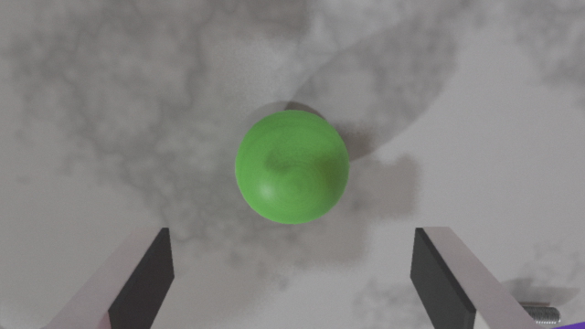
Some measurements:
Does the ball at column 292, row 166 sit beyond the 8.7 cm mark from the camera?
yes
What distance is the surface at column 500, row 242 from the camera at (cm)? Leave out the unit.
18.6
Depth to the surface at column 468, row 51, please. (in cm) Leave out the unit.
15.8
What's the range from the camera to the surface at column 519, row 20 (cm)? Leave out the unit.
15.4
Find the distance between the surface at column 243, row 8 and the camera. (in cm) Leave out the unit.
15.0
